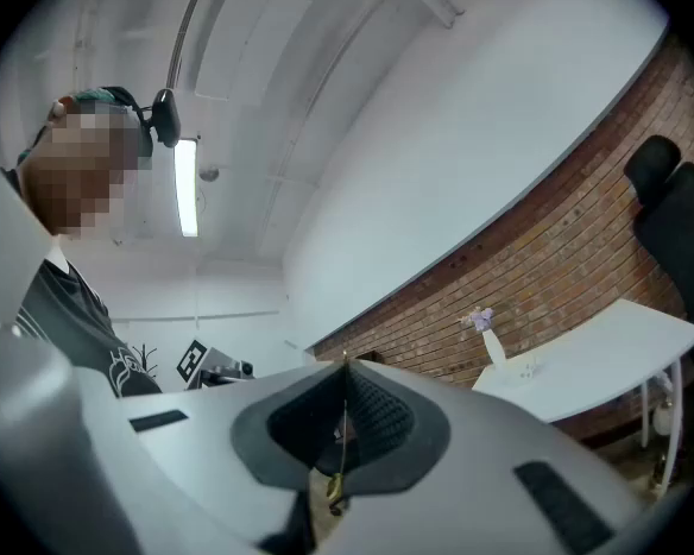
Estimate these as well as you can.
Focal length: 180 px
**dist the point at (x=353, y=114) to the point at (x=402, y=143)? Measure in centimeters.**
89

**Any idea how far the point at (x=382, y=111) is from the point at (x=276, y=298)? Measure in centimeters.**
293

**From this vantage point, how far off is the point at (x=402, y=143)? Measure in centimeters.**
111

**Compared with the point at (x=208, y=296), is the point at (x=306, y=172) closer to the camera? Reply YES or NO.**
YES

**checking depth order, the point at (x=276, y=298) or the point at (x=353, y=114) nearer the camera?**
point at (x=353, y=114)

